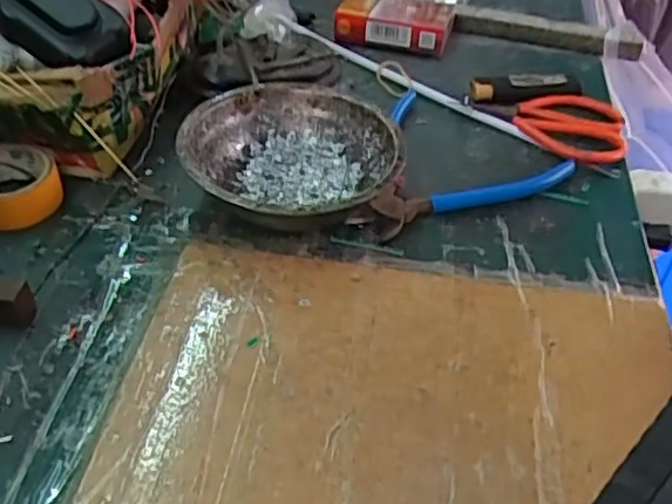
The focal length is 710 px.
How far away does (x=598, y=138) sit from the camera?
48.0 cm

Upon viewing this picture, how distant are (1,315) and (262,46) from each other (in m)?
0.288

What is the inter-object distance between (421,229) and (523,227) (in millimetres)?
61

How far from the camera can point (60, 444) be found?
306 millimetres

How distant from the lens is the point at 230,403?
0.319 metres

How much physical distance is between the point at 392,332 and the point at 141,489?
13.8 cm

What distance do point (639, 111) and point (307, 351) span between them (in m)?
0.412

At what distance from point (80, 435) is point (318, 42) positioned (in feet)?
1.153

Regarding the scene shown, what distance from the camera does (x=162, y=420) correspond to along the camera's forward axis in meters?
0.311

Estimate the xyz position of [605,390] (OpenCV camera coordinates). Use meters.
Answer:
(0.127, 0.066, 0.334)

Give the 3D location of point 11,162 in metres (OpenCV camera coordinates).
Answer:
(-0.193, -0.053, 0.424)

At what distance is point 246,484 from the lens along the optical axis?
0.957 ft

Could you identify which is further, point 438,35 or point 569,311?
point 438,35

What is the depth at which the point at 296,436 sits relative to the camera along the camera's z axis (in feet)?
1.014

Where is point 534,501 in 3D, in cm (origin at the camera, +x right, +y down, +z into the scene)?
(8.1, 10.2, 29.1)

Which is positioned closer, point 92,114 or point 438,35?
point 92,114

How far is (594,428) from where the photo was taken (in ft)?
1.047

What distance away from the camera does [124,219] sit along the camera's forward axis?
0.411 meters

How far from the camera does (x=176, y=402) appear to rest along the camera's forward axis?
31.8 cm

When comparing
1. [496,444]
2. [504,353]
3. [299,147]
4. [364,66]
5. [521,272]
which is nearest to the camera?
[496,444]

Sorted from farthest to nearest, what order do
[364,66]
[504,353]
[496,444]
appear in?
[364,66] > [504,353] > [496,444]

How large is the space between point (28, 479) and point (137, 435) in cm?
4.6

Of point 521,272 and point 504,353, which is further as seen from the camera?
point 521,272
